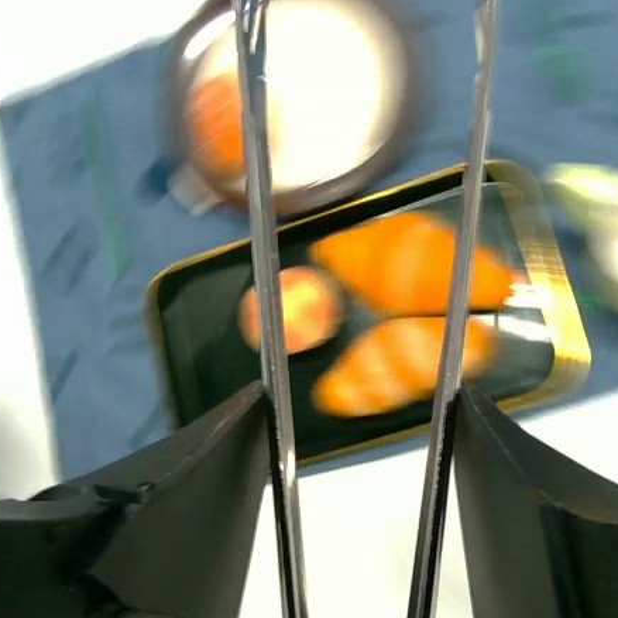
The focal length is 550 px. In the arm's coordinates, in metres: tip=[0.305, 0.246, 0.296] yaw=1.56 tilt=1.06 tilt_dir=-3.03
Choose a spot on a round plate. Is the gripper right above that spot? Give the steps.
Round plate: at (343, 75)
Going straight down, the gripper lands at: (459, 414)
Gap right in the image ≈ -0.090 m
Gap up in the image ≈ 0.281 m
Image right, in the arm's axes = (cos(yaw), sin(yaw)) = (cos(1.56), sin(1.56)) = (0.011, 1.000)
Image up, in the arm's axes = (-sin(yaw), cos(yaw)) = (-1.000, 0.011)
Move = gap right · image right + gap up · image up = -0.090 · (0.011, 1.000) + 0.281 · (-1.000, 0.011) = (-0.282, -0.087) m
New position = tip + move = (0.305, 0.246) + (-0.282, -0.087) = (0.023, 0.159) m
Distance to move = √((-0.282)² + (-0.087)²) = 0.295 m
Lined up (within 0.02 m)? 0.295 ≥ 0.02, so no
